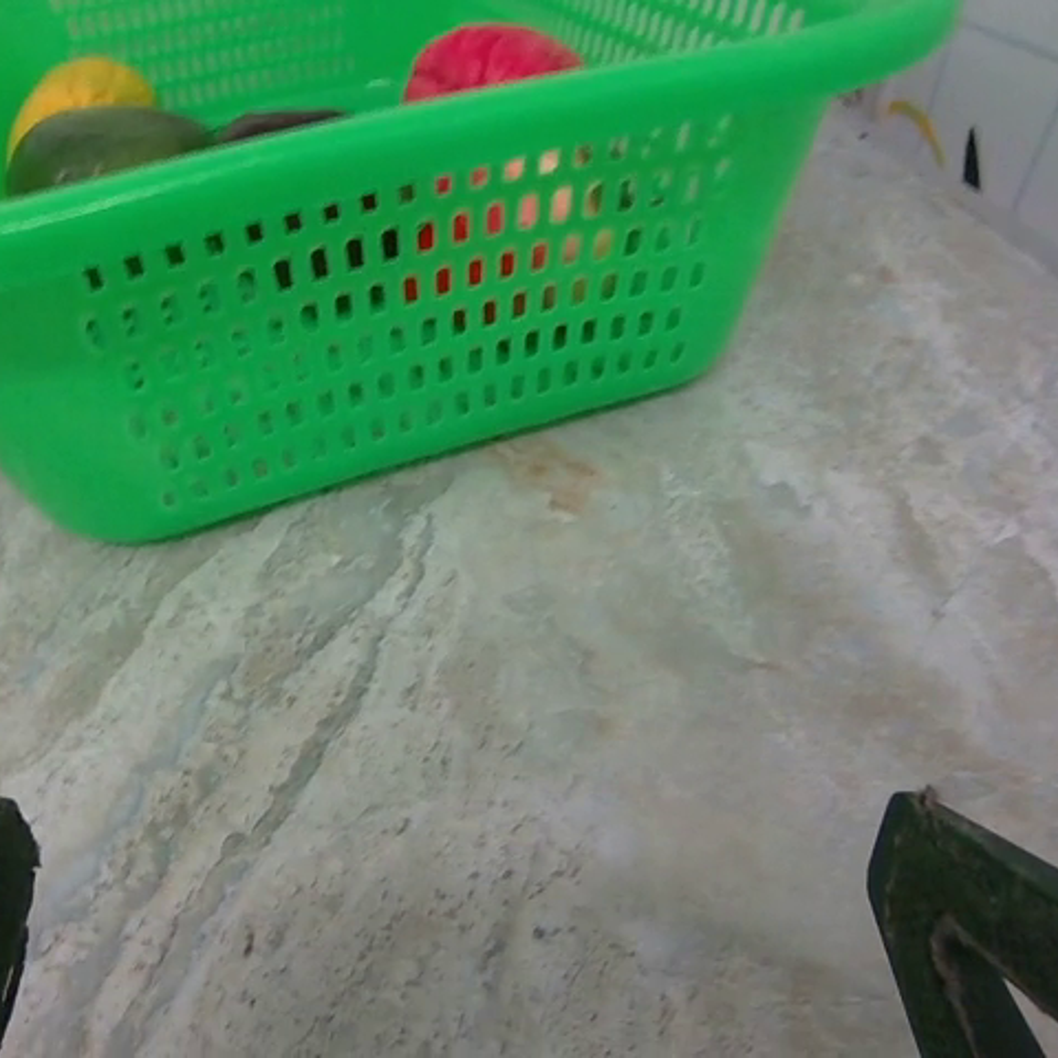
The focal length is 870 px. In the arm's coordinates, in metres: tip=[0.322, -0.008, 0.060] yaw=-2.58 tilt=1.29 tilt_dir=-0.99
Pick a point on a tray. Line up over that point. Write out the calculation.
Tray: at (272, 210)
Where the gripper would land: (483, 1016)
Gap right in the image ≈ -0.026 m
Gap up in the image ≈ 0.094 m
Image right, in the arm's axes = (cos(yaw), sin(yaw)) = (cos(-2.58), sin(-2.58)) = (-0.846, -0.533)
Image up, in the arm's axes = (-sin(yaw), cos(yaw)) = (0.533, -0.846)
Move = gap right * image right + gap up * image up = -0.026 * (-0.846, -0.533) + 0.094 * (0.533, -0.846) = (0.072, -0.066) m
New position = tip + move = (0.322, -0.008) + (0.072, -0.066) = (0.394, -0.074) m
Distance to move = sqrt(0.072^2 + (-0.066)^2) = 0.098 m
Lined up before the move (within 0.02 m)? 0.098 >= 0.02, so no
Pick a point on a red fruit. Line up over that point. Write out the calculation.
Red fruit: at (490, 56)
Where the gripper would land: (483, 1016)
Gap right in the image ≈ 0.016 m
Gap up in the image ≈ 0.252 m
Image right, in the arm's axes = (cos(yaw), sin(yaw)) = (cos(-2.58), sin(-2.58)) = (-0.846, -0.533)
Image up, in the arm's axes = (-sin(yaw), cos(yaw)) = (0.533, -0.846)
Move = gap right * image right + gap up * image up = 0.016 * (-0.846, -0.533) + 0.252 * (0.533, -0.846) = (0.121, -0.222) m
New position = tip + move = (0.322, -0.008) + (0.121, -0.222) = (0.443, -0.230) m
Distance to move = sqrt(0.121^2 + (-0.222)^2) = 0.253 m
Lined up before the move (within 0.02 m)? 0.253 >= 0.02, so no
